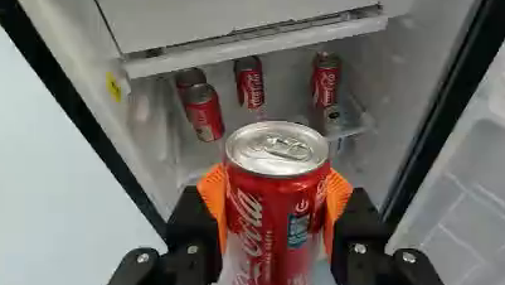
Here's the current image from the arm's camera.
longest dimension the red drink can at (200, 100)
Use millimetres.
Answer:
About 112 millimeters.
The red drink can at (200, 100) width? Use millimetres.
Answer:
About 56 millimeters.
Camera distance of the red drink can at (200, 100)? Use millimetres.
Answer:
About 528 millimeters.
